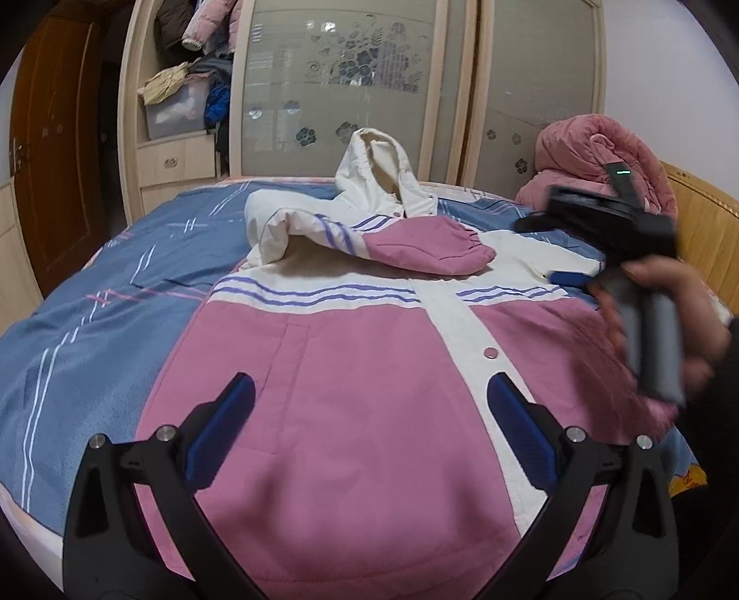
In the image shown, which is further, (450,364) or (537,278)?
(537,278)

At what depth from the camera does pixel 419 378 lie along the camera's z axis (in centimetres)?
21.4

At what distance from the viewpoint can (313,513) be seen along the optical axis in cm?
11.9

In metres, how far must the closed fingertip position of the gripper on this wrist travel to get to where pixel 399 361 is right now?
0.104

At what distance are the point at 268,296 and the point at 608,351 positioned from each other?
41.3 cm

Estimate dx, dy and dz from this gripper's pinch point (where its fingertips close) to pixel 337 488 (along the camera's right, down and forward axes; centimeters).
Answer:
(-1.8, 7.6, 0.3)

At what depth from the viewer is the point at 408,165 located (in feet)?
2.052

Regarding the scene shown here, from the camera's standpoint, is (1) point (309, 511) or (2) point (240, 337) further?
(2) point (240, 337)

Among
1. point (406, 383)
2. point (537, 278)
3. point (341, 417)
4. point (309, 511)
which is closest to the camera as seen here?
point (309, 511)

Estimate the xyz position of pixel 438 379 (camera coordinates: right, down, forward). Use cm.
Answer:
(5.5, 6.9, 21.7)

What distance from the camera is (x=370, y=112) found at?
0.936 metres

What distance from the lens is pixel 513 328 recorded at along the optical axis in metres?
0.288

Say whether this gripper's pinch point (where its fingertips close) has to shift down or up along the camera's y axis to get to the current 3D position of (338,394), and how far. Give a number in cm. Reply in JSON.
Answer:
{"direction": "down", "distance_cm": 3.7}

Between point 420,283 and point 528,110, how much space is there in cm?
122.5

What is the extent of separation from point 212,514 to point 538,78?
1632 mm

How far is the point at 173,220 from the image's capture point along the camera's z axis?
50.3 cm

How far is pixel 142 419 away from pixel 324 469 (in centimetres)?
13.3

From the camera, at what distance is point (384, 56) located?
802 mm

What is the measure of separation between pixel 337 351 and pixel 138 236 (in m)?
0.540

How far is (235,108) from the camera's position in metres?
0.821

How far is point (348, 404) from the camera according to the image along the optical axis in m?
0.186

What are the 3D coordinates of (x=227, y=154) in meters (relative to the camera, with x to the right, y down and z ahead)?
(-0.586, -0.579, 0.959)

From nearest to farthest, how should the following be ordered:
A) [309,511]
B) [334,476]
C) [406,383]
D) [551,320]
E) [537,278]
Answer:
[309,511]
[334,476]
[406,383]
[551,320]
[537,278]

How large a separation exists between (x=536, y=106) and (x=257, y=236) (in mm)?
1380

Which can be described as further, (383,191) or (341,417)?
(383,191)

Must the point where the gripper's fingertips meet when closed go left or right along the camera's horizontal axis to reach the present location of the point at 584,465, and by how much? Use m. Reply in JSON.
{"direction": "right", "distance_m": 0.058}

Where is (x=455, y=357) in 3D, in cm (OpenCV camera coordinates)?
(7.8, 5.8, 24.7)
